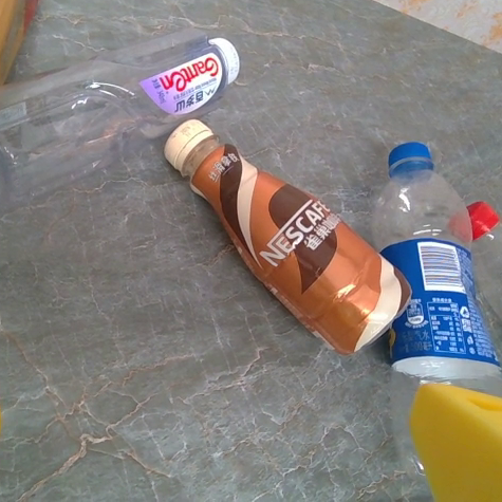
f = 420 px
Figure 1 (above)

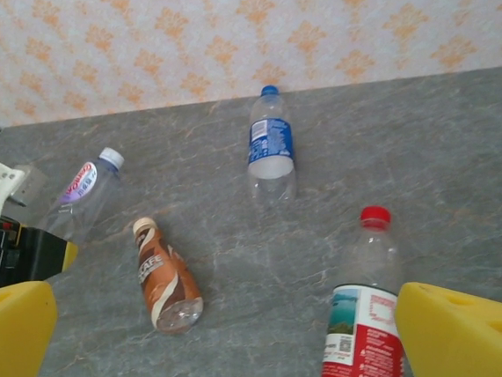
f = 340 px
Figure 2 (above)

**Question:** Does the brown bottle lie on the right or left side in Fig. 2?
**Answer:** Left.

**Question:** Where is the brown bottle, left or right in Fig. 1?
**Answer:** Right.

